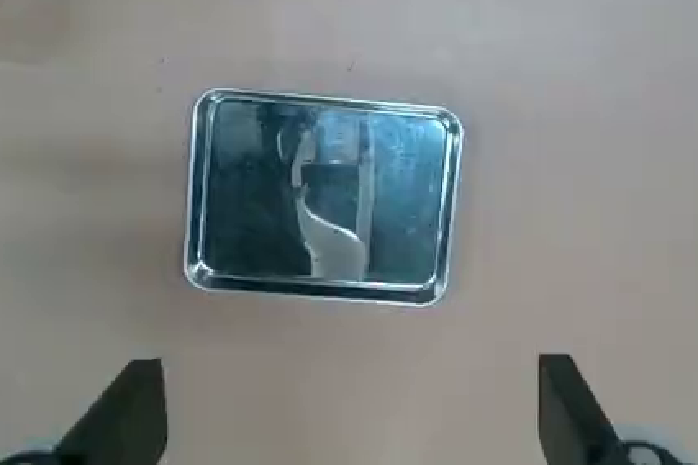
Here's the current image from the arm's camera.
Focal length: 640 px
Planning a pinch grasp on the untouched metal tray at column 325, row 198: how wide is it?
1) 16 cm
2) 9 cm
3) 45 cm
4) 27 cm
4) 27 cm
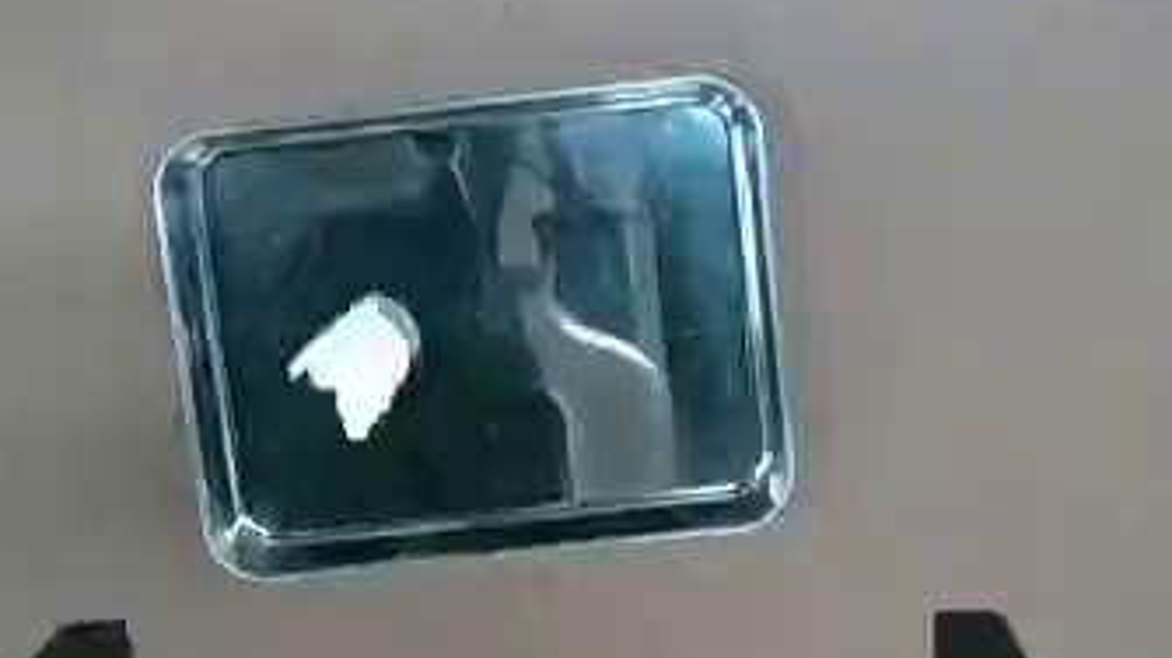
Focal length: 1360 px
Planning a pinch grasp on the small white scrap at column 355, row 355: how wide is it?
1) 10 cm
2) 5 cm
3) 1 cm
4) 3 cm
2) 5 cm
